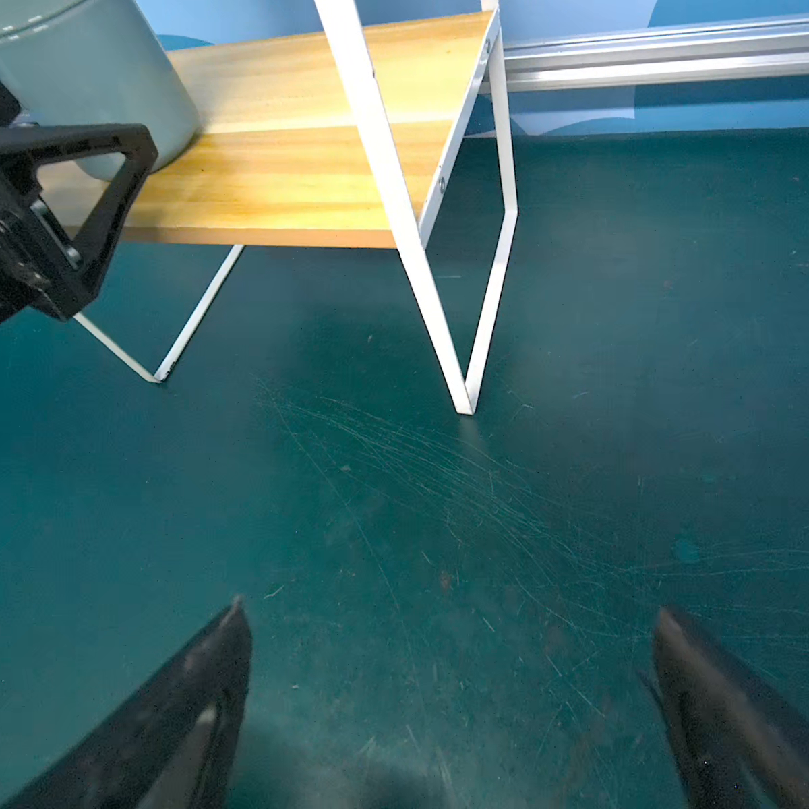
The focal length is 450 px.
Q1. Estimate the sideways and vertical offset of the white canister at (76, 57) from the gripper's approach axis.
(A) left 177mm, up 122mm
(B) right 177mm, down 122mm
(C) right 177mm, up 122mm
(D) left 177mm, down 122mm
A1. A

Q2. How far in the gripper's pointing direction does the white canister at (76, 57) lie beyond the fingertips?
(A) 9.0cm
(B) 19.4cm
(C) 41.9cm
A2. B

